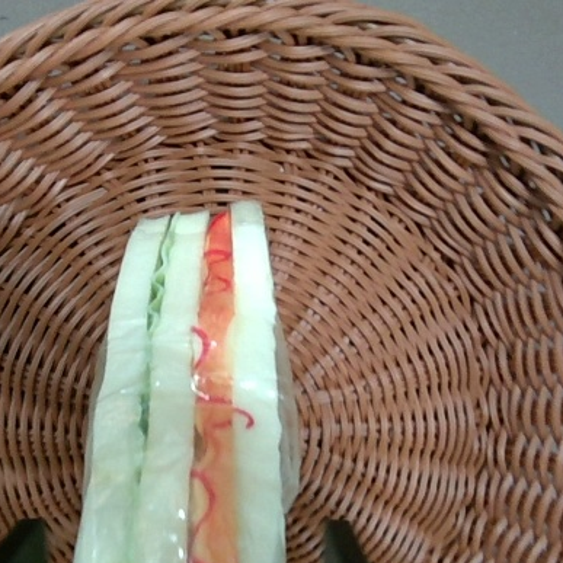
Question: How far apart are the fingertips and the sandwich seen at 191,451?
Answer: Approx. 1.6 inches

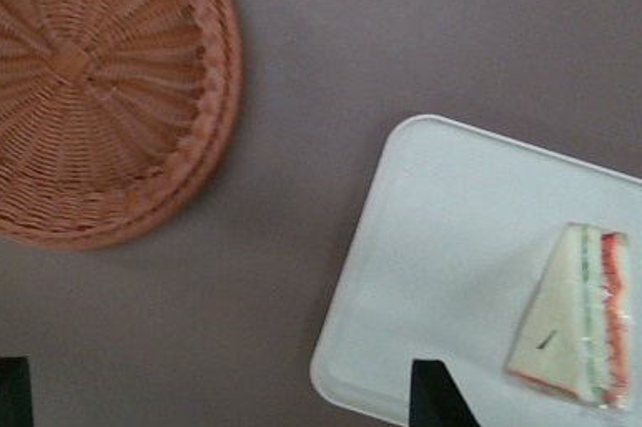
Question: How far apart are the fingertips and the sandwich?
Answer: Approx. 16.0 inches

